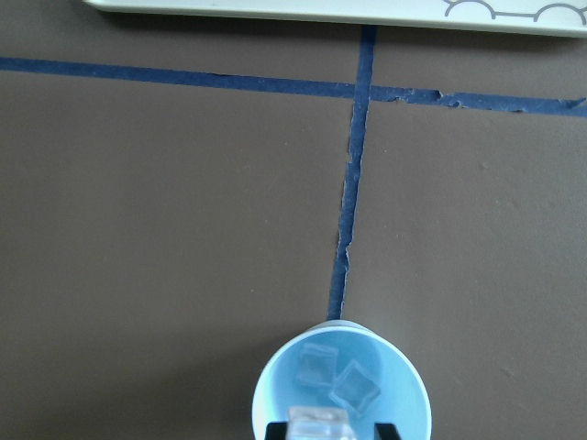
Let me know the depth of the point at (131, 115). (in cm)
Estimated at 29.4 cm.
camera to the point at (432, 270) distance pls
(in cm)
Looks like 26.3 cm.
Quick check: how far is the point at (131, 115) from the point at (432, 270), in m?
Looks like 0.226 m.
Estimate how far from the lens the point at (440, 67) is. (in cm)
Looks like 27.1 cm.
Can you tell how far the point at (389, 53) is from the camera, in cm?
About 27.5 cm.
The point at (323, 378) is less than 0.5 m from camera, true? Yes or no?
yes
